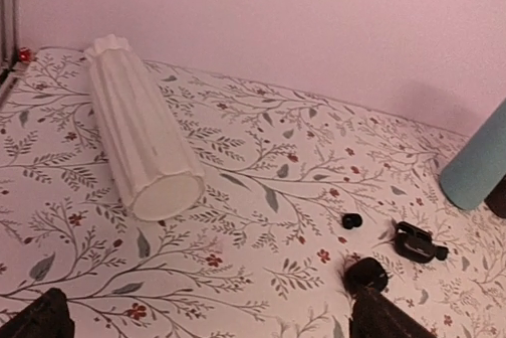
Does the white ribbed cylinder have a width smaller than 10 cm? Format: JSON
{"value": true}
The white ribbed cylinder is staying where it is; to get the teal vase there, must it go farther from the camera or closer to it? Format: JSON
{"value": "closer"}
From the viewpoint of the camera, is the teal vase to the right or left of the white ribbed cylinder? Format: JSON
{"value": "right"}
